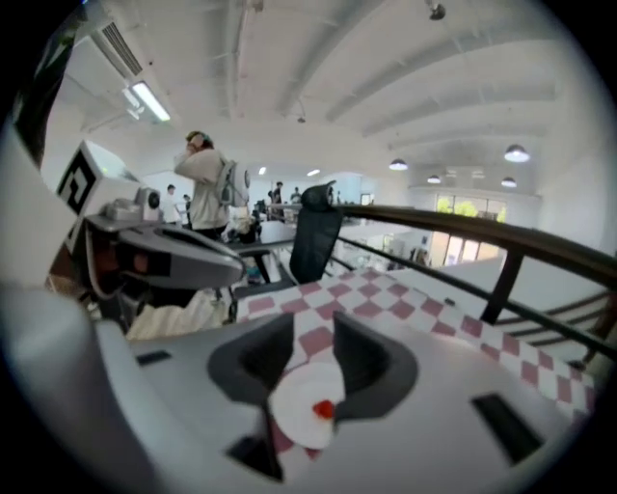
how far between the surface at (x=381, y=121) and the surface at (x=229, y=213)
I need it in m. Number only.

5.18

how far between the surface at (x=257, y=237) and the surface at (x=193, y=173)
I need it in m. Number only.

0.76

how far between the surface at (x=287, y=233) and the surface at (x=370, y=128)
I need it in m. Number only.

5.20

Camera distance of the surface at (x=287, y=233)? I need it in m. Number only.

1.45

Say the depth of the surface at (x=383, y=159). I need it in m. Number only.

5.03

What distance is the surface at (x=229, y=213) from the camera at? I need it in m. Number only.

1.41

